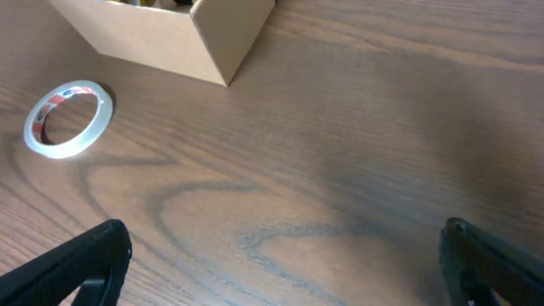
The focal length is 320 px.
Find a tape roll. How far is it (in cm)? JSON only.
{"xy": [68, 149], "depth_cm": 32.6}
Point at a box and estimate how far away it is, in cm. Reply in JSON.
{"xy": [190, 40], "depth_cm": 28.9}
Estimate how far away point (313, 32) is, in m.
0.361
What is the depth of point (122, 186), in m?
0.301
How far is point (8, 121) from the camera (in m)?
0.366
